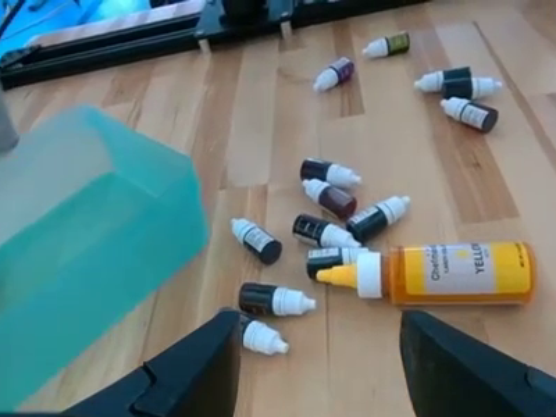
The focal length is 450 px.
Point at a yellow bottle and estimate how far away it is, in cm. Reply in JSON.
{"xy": [460, 273], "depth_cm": 24.5}
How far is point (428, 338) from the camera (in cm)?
8.8
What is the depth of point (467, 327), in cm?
25.6
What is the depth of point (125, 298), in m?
0.309
